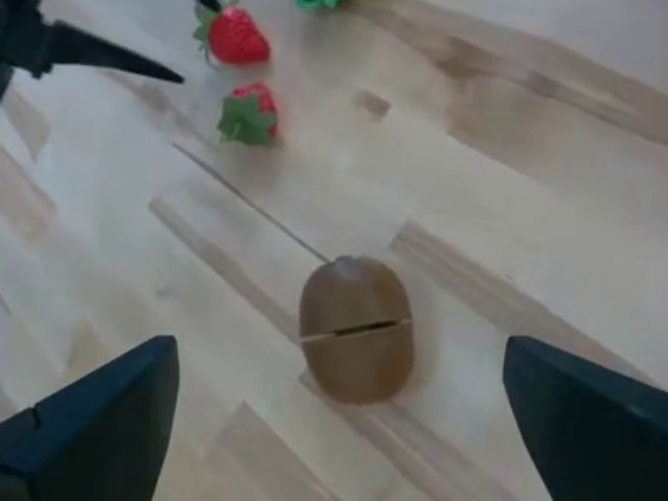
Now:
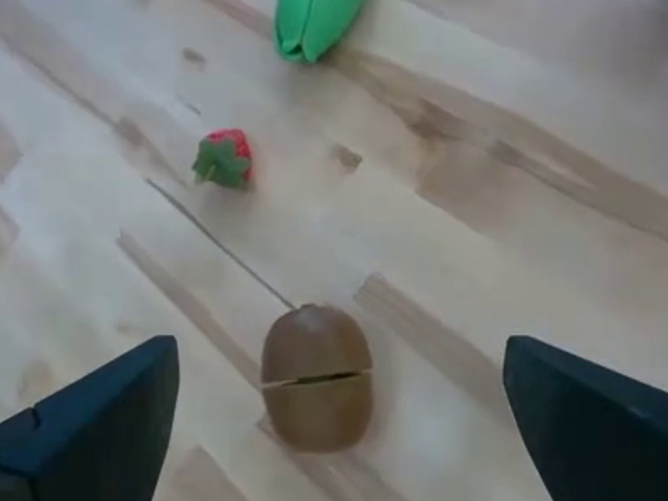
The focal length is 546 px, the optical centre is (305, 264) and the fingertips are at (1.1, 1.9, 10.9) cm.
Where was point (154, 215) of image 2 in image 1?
[183, 178]
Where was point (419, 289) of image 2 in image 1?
[456, 233]
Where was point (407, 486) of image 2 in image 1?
[454, 433]
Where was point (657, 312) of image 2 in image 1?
out of view
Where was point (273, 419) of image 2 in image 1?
[314, 372]
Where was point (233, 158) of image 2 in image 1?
[258, 114]
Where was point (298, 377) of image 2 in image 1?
[335, 329]
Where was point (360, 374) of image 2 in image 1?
[399, 324]
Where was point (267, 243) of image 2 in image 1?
[297, 198]
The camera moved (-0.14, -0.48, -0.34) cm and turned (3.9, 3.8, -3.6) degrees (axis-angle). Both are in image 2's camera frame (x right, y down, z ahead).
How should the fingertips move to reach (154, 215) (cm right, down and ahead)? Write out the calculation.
In image 1: (183, 178)
Lens distortion: small
Without the rotation = (183, 178) rotated by (-3.9, -3.8, 3.6) degrees = (150, 206)
Shift in y = 206 - 215 = -9 px, too small to triangulate
Depth ≈ 34.4 cm
Right of the camera = (x - centre x) * depth / focal length = (154 - 305) * 34.4 / 546 = -9.5 cm
Down from the camera = (y - centre y) * depth / focal length = (215 - 264) * 34.4 / 546 = -3.1 cm
From the fingertips = (right, down, depth) - fingertips = (-9.5, -3.1, 34.4) - (1.1, 1.9, 10.9) = (-10.6, -5.0, 23.5) cm
Between the fingers? no
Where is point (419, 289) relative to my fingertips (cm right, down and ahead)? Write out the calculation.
In image 1: (456, 233)
Lens distortion: small
Without the rotation = (456, 233) rotated by (-3.9, -3.8, 3.6) degrees = (418, 279)
Shift in y = 279 - 289 = -10 px
Pixels from centre = 279 - 264 = 15 px
Depth = (focal length * move down - pixels from centre * move ahead) / shift = (546 * (-0.48) - 15 * (-0.34)) / (-10) = (-262.08 - (-5.1)) / (-10) = -256.98 / (-10) = 25.7 cm
Right of the camera = (x - centre x) * depth / focal length = (419 - 305) * 25.7 / 546 = 5.4 cm
Down from the camera = (y - centre y) * depth / focal length = (289 - 264) * 25.7 / 546 = 1.2 cm
From the fingertips = (right, down, depth) - fingertips = (5.4, 1.2, 25.7) - (1.1, 1.9, 10.9) = (4.3, -0.7, 14.8) cm
Between the fingers? no
